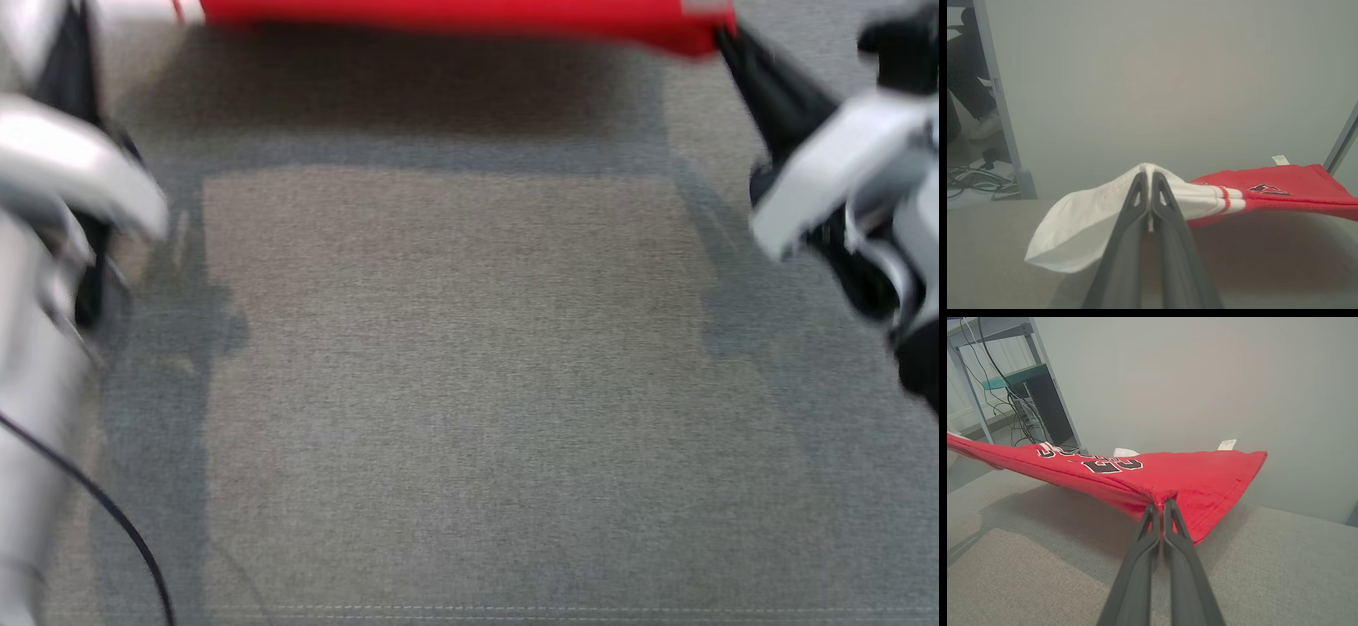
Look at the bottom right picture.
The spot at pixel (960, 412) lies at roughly 206.0 centimetres from the camera.
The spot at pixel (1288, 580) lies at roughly 19.3 centimetres from the camera.
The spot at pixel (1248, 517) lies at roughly 27.6 centimetres from the camera.
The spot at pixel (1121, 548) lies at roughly 26.6 centimetres from the camera.
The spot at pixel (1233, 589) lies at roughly 19.6 centimetres from the camera.
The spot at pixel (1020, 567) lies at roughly 27.3 centimetres from the camera.
